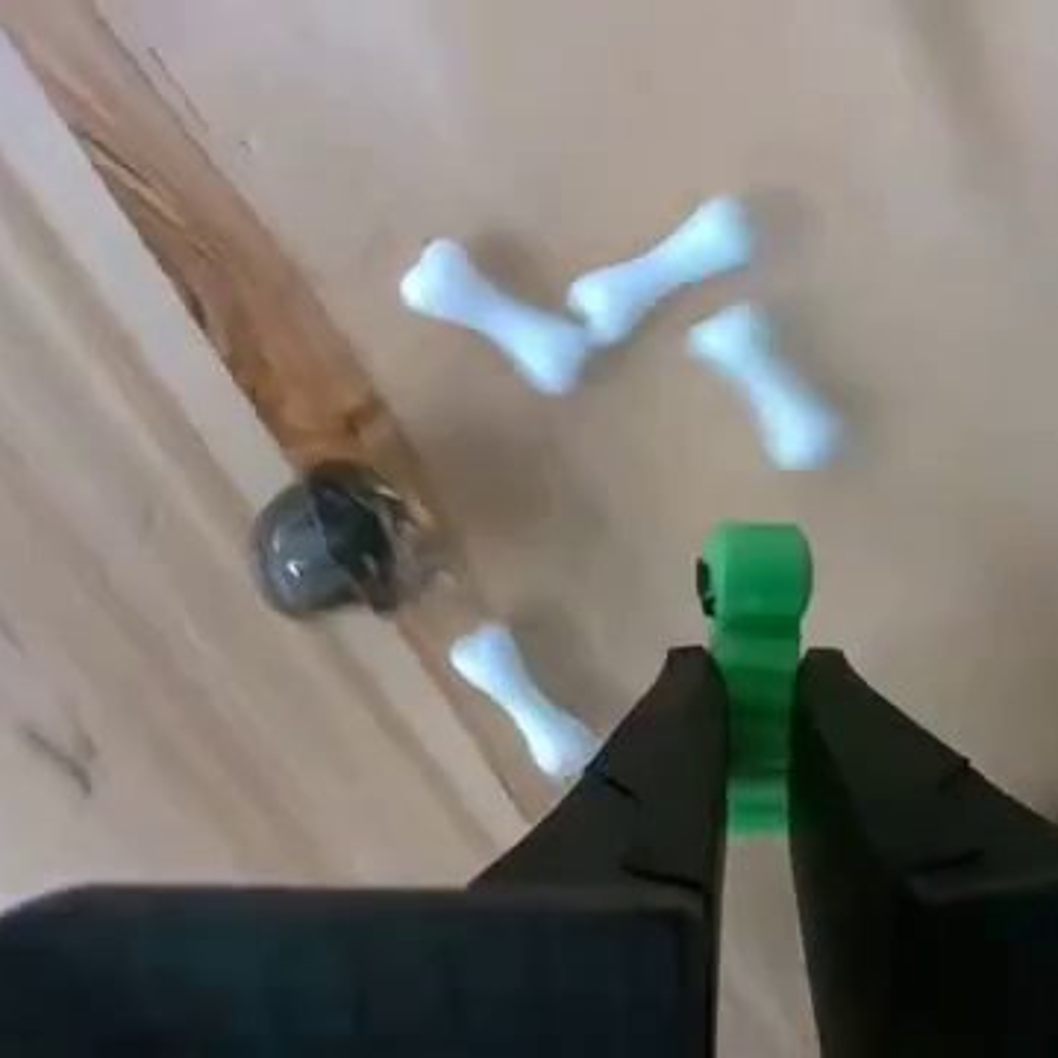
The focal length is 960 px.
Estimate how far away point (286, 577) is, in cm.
12.3
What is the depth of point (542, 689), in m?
0.143
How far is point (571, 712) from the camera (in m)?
0.145
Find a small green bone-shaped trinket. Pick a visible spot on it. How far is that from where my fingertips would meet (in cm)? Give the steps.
Where the fingertips would meet: at (749, 703), depth ≈ 11.0 cm
Small green bone-shaped trinket: at (750, 601), depth ≈ 10.4 cm
Ahead = object depth - fingertip depth = 10.4 - 11.0 = -0.6 cm
Right of the fingertips ≈ 0.0 cm
Down from the fingertips ≈ -1.2 cm
Straight-line distance = sqrt(ahead^2 + right^2 + down^2) = sqrt((-0.6)^2 + 0.0^2 + (-1.2)^2) = 1.3 cm
